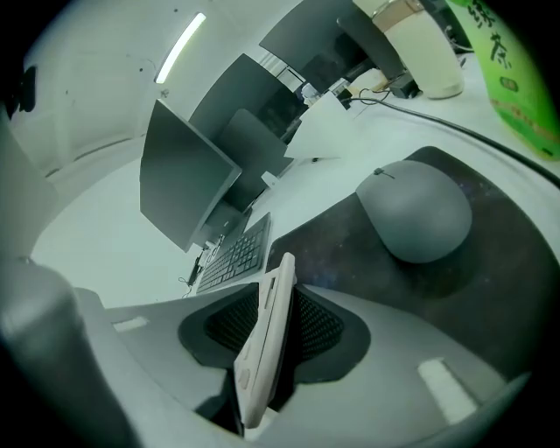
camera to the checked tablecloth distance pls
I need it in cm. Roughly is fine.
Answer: I can't spot any checked tablecloth.
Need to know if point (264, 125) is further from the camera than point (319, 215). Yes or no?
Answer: Yes
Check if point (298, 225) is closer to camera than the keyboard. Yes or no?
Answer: Yes
